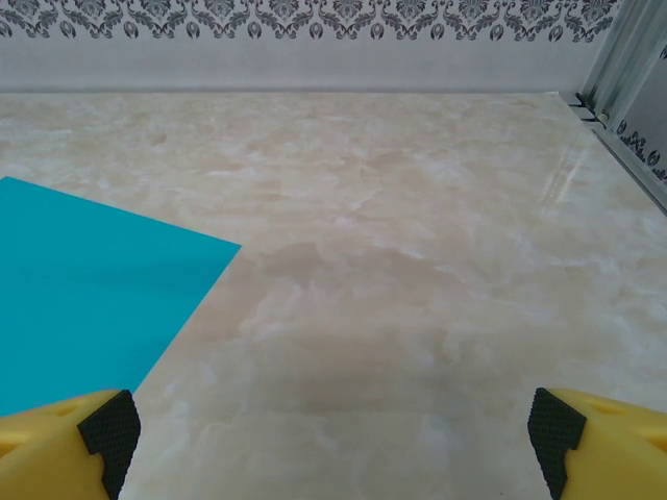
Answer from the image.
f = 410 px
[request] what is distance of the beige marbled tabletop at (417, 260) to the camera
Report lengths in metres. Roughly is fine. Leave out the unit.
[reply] 0.25
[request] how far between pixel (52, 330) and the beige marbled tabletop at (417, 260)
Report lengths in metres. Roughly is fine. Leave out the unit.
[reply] 0.20
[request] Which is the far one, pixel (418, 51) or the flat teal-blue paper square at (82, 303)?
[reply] pixel (418, 51)
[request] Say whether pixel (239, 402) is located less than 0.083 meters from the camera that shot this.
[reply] no
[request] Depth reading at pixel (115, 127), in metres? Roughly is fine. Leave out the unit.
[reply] 0.35
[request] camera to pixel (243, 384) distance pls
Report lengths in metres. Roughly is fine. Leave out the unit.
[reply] 0.19
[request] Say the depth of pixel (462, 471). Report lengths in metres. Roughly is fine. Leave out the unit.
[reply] 0.17
